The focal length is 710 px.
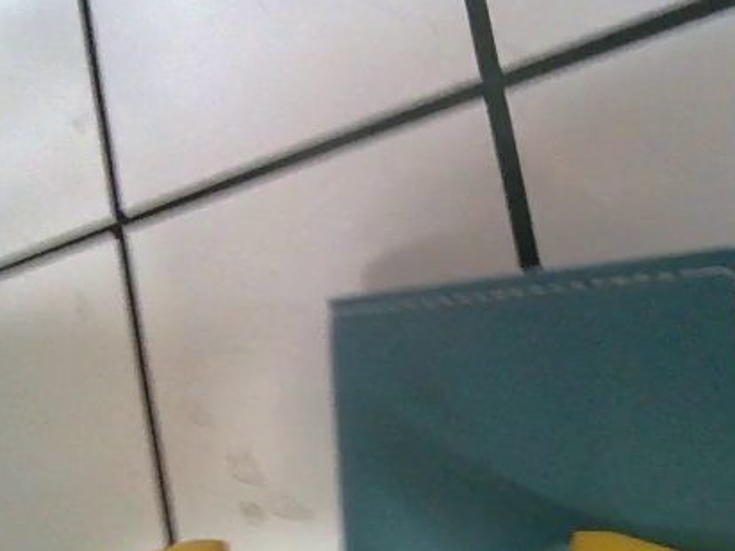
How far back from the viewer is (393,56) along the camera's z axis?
0.139 meters

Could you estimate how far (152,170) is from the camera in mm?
172

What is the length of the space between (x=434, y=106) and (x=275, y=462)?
0.082 meters

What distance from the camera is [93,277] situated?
0.597 feet

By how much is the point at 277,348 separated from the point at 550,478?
0.237 feet

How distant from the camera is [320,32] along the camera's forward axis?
14.8cm

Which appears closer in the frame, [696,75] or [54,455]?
[696,75]

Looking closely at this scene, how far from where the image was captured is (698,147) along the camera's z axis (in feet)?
0.366

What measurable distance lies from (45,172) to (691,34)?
0.522 ft

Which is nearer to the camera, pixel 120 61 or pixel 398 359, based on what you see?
pixel 398 359

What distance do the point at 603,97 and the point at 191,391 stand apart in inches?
4.29

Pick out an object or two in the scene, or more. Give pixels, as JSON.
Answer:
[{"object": "card holder", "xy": [562, 400]}]

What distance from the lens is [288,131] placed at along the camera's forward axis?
0.499 feet

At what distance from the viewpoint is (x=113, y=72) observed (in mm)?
179

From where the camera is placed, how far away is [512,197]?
12.7cm

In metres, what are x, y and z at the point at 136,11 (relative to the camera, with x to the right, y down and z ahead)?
(-0.056, -0.064, 0.175)

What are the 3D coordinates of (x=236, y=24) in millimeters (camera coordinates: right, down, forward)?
(-29, -55, 159)

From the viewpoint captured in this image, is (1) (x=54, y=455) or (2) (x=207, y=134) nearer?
(2) (x=207, y=134)
